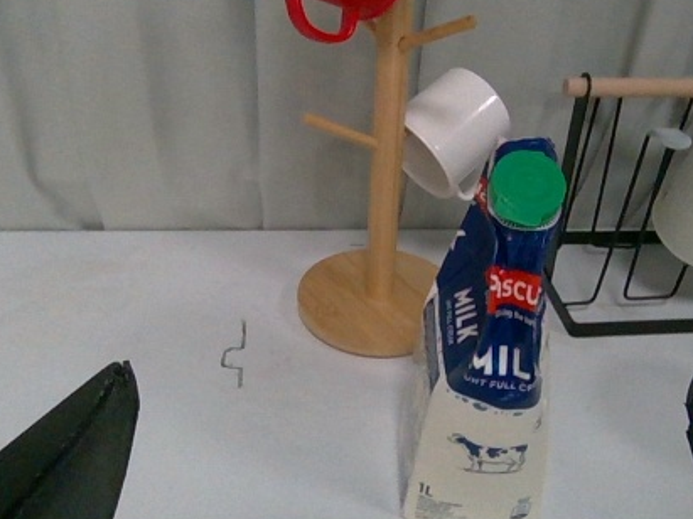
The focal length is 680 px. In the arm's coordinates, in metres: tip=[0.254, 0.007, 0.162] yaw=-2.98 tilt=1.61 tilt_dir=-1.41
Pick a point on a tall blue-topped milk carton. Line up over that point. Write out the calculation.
Tall blue-topped milk carton: pixel (489, 321)
Going straight down, the gripper lands: below the picture
Gap right in the picture ≈ 0.058 m
Gap up in the picture ≈ 0.149 m
Picture right, in the arm's axes = (cos(yaw), sin(yaw)) = (cos(-2.98), sin(-2.98)) = (-0.987, -0.161)
Picture up, in the arm's axes = (-sin(yaw), cos(yaw)) = (0.161, -0.987)
Move = gap right × picture right + gap up × picture up = 0.058 × (-0.987, -0.161) + 0.149 × (0.161, -0.987) = (-0.033, -0.156) m
Target = tip + move = (0.254, 0.007) + (-0.033, -0.156) = (0.221, -0.149) m
Length of the move = √((-0.033)² + (-0.156)²) = 0.159 m
Lined up before moving (within 0.02 m)? 0.159 ≥ 0.02, so no
